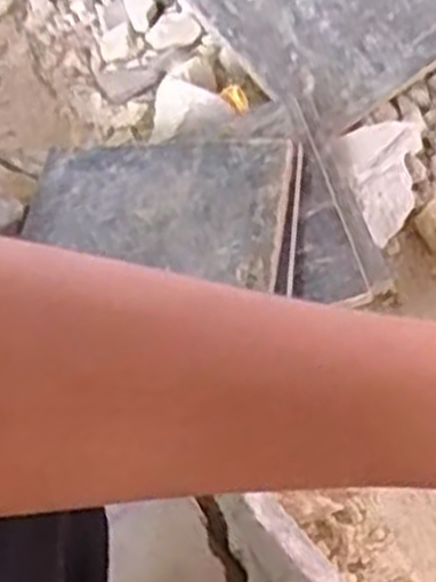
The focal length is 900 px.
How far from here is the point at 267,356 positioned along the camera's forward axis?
23.0 centimetres

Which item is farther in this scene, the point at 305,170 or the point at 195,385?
the point at 305,170

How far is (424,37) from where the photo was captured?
3.307 feet

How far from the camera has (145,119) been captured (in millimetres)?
1031

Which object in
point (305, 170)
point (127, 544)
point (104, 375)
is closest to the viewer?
point (104, 375)

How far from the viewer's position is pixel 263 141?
869mm

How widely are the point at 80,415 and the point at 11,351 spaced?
2.3cm

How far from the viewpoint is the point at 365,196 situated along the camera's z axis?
898 mm

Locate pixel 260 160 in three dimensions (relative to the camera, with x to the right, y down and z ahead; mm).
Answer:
(41, -119, 857)

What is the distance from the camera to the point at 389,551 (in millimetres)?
710

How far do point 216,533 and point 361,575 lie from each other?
0.408 feet

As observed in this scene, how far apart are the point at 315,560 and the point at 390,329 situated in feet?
1.303

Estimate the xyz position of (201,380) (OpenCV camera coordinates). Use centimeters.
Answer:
(-0.4, 2.3, 22.8)

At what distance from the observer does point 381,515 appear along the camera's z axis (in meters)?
0.729

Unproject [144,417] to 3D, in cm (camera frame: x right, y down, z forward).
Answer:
(-1.9, 3.2, 22.8)

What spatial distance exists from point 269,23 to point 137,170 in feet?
0.827

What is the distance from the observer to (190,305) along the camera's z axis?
0.236 m

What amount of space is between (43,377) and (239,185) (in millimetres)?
652

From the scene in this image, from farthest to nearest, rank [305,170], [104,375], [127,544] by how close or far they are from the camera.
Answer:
[305,170]
[127,544]
[104,375]

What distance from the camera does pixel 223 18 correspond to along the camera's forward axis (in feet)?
3.330

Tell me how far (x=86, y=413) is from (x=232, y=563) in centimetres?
48.9

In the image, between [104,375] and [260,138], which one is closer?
[104,375]

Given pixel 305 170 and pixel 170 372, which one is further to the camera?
pixel 305 170
